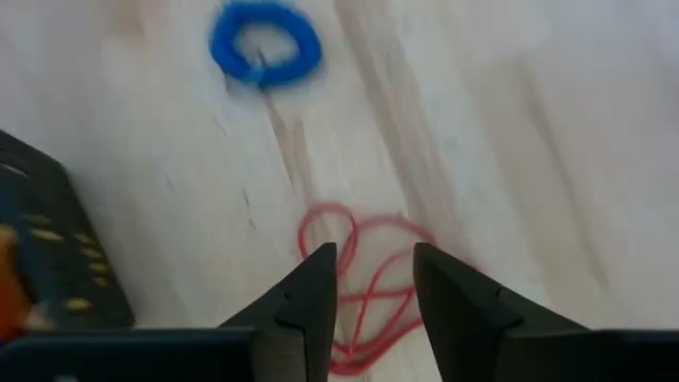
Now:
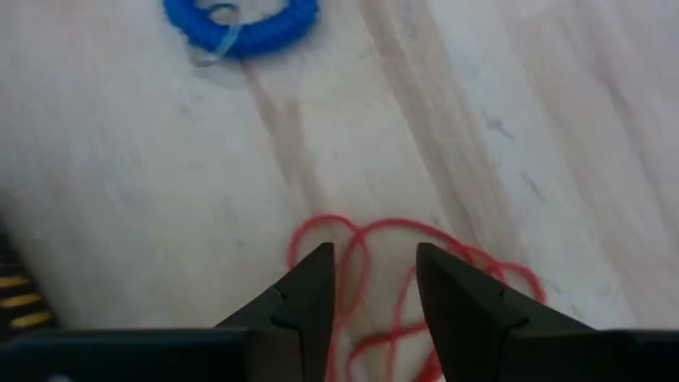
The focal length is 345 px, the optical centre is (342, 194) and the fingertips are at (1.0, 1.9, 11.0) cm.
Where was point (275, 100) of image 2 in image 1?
[286, 121]
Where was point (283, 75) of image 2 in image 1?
[293, 103]
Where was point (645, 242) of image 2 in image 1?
[561, 238]
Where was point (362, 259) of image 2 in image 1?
[343, 240]
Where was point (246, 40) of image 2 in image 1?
[267, 77]
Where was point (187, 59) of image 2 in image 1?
[223, 88]
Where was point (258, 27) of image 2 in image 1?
[276, 68]
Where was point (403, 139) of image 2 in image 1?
[380, 153]
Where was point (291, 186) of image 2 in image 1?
[294, 185]
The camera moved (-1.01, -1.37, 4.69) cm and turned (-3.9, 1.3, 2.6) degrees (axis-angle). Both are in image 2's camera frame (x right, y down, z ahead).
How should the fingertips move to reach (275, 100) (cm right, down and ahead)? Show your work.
Match in image 1: (286, 121)
Lens distortion: small
With the camera's turn undone = (286, 121) rotated by (3.9, -1.3, -2.6) degrees = (273, 99)
Shift in x = 273 − 275 = -2 px, too small to triangulate
Estimated depth ≈ 14.5 cm
Right of the camera = (x − centre x) × depth ÷ focal length = (275 − 342) × 14.5 ÷ 345 = -2.8 cm
Down from the camera = (y − centre y) × depth ÷ focal length = (100 − 194) × 14.5 ÷ 345 = -4.0 cm
From the fingertips = (right, down, depth) − fingertips = (-2.8, -4.0, 14.5) − (1.0, 1.9, 11.0) = (-3.8, -5.9, 3.5) cm
Is that point where the fingertips would close? no
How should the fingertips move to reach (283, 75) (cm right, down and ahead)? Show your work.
Match in image 1: (293, 103)
Lens distortion: small
With the camera's turn undone = (293, 103) rotated by (3.9, -1.3, -2.6) degrees = (279, 80)
Shift in y = 80 − 75 = 5 px, too small to triangulate
Estimated depth ≈ 14.6 cm
Right of the camera = (x − centre x) × depth ÷ focal length = (283 − 342) × 14.6 ÷ 345 = -2.5 cm
Down from the camera = (y − centre y) × depth ÷ focal length = (75 − 194) × 14.6 ÷ 345 = -5.0 cm
From the fingertips = (right, down, depth) − fingertips = (-2.5, -5.0, 14.6) − (1.0, 1.9, 11.0) = (-3.5, -6.9, 3.6) cm
Is that point where the fingertips would close? no
